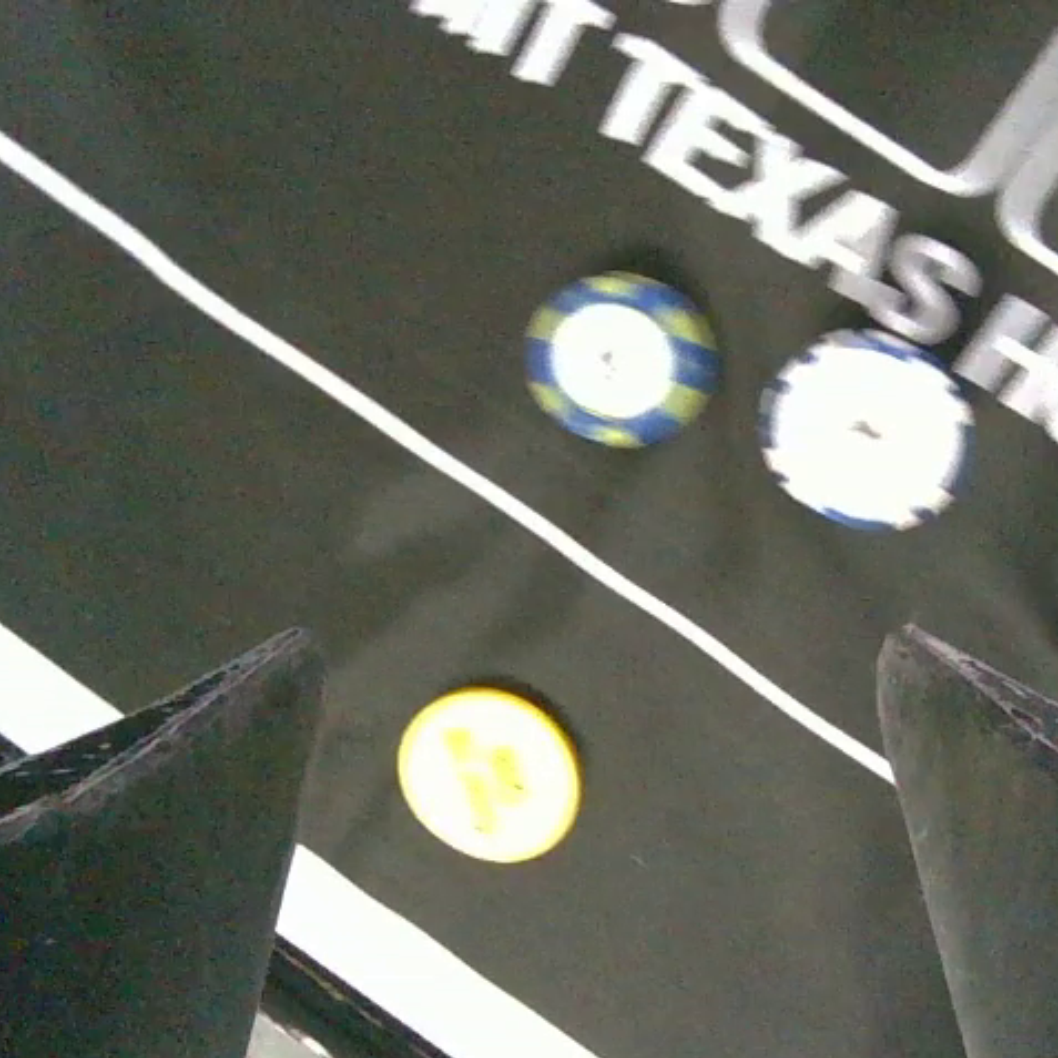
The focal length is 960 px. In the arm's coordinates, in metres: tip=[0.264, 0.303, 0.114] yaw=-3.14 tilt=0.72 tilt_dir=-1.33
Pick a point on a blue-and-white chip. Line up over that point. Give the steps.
Blue-and-white chip: pixel (624, 355)
Spot straight below the gripper: (685, 525)
Error right in the image ≈ -0.014 m
Error up in the image ≈ 0.045 m
Image right, in the arm's axes = (cos(yaw), sin(yaw)) = (cos(-3.14), sin(-3.14)) = (-1.000, -0.002)
Image up, in the arm's axes = (-sin(yaw), cos(yaw)) = (0.002, -1.000)
Move = error right × image right + error up × image up = -0.014 × (-1.000, -0.002) + 0.045 × (0.002, -1.000) = (0.014, -0.045) m
Target = tip + move = (0.264, 0.303) + (0.014, -0.045) = (0.278, 0.258) m
Distance to move = √(0.014² + (-0.045)²) = 0.047 m
Lined up before the move (within 0.02 m)? 0.047 ≥ 0.02, so no
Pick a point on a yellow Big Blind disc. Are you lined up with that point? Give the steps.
Yellow Big Blind disc: pixel (486, 755)
Spot straight below the gripper: (685, 525)
Error right in the image ≈ -0.055 m
Error up in the image ≈ -0.067 m
Image right, in the arm's axes = (cos(yaw), sin(yaw)) = (cos(-3.14), sin(-3.14)) = (-1.000, -0.002)
Image up, in the arm's axes = (-sin(yaw), cos(yaw)) = (0.002, -1.000)
Move = error right × image right + error up × image up = -0.055 × (-1.000, -0.002) + (-0.067) × (0.002, -1.000) = (0.055, 0.067) m
Target = tip + move = (0.264, 0.303) + (0.055, 0.067) = (0.319, 0.370) m
Distance to move = √(0.055² + 0.067²) = 0.087 m
Lined up (within 0.02 m)? 0.087 ≥ 0.02, so no
